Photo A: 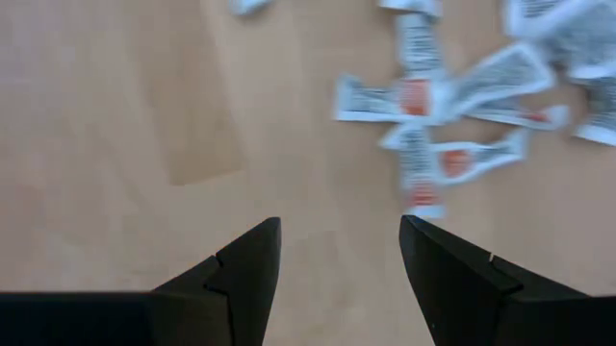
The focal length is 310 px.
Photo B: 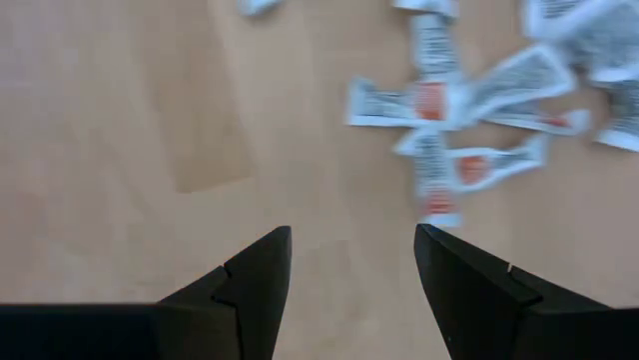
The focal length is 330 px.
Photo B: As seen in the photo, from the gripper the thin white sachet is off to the right.
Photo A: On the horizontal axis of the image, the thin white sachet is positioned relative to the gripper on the right.
